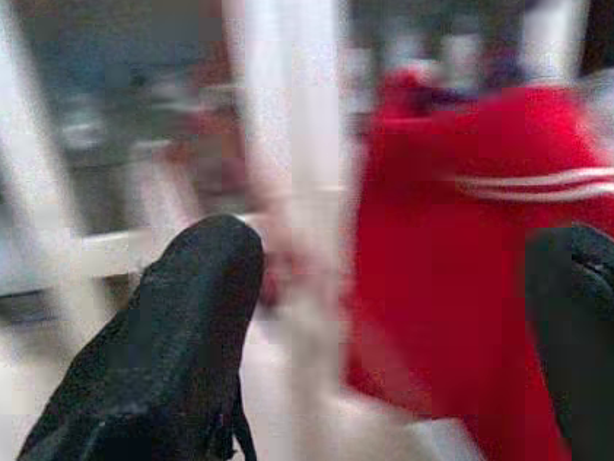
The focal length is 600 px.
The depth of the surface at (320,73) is 70.7 centimeters.
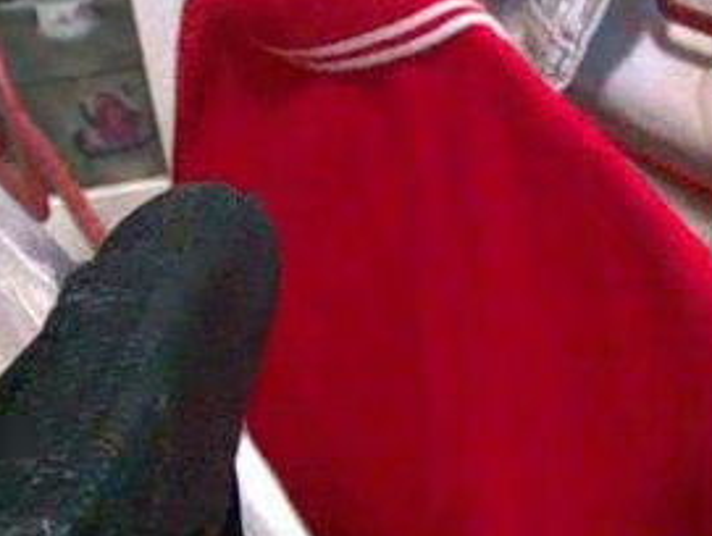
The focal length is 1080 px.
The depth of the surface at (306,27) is 26.3 centimeters.
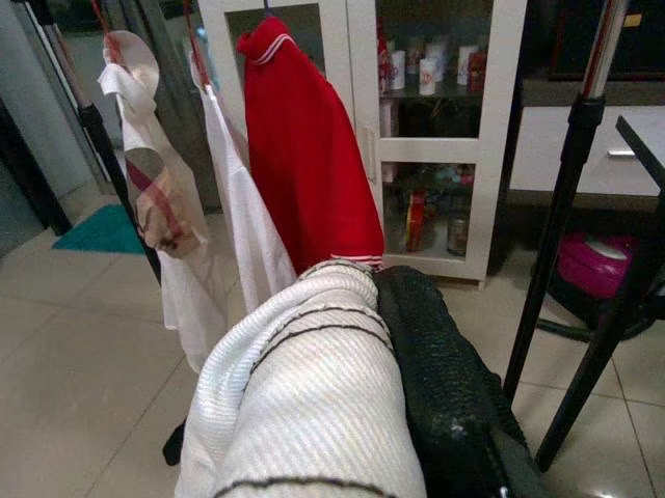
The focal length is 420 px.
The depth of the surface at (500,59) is 86.1 centimeters.
